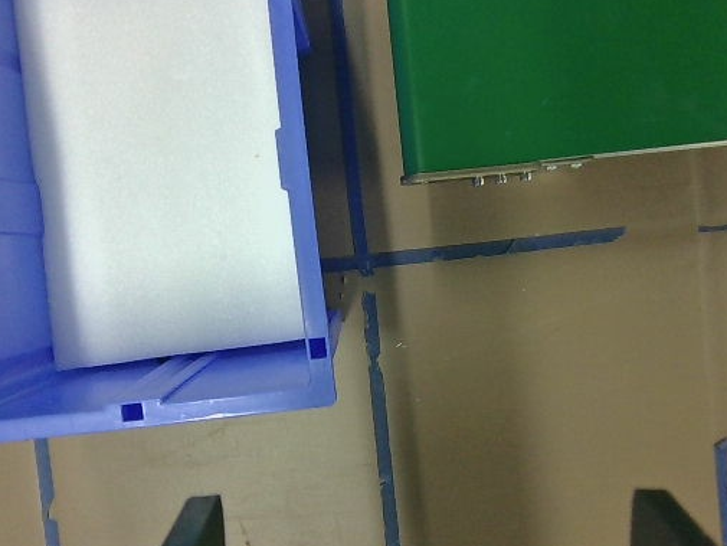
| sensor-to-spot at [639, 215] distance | 46 cm |
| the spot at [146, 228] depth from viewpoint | 43 cm |
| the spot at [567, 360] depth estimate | 46 cm |
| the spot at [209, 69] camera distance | 43 cm |
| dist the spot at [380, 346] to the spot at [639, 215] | 20 cm |
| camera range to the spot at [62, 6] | 43 cm |
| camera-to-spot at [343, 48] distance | 45 cm |
